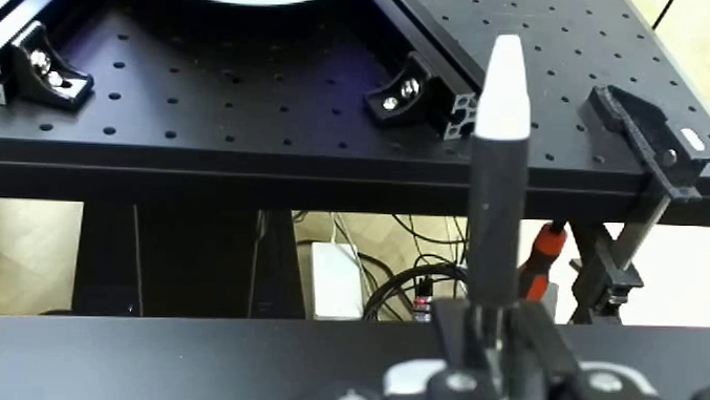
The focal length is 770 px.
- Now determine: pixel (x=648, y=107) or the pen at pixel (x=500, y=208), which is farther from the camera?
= pixel (x=648, y=107)
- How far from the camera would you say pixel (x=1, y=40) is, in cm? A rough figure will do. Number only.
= 38
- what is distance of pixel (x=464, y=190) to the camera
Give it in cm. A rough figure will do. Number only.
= 44
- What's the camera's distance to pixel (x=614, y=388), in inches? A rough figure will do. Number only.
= 5
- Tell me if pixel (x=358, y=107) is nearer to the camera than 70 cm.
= Yes.
